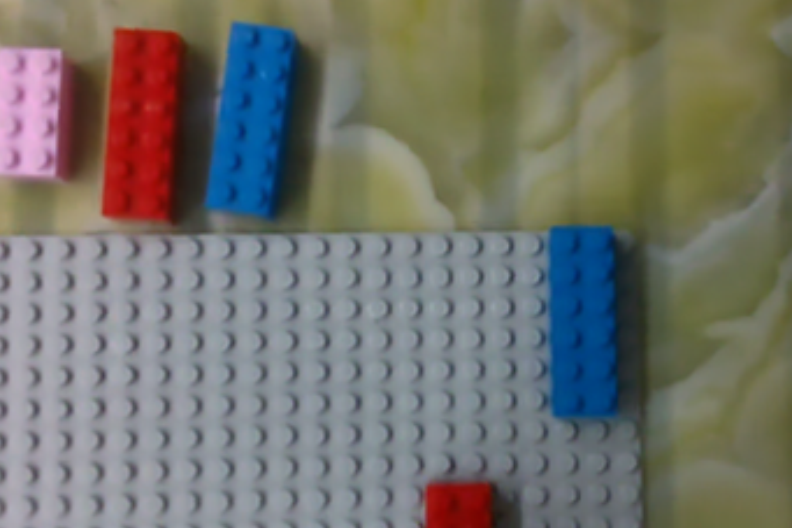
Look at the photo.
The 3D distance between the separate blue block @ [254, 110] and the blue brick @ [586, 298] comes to 9.6 cm.
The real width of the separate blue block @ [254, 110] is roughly 1.7 cm.
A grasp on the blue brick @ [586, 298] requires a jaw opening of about 1.6 cm.
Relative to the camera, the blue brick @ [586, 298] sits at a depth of 26.3 cm.
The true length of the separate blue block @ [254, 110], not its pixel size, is 4.8 cm.
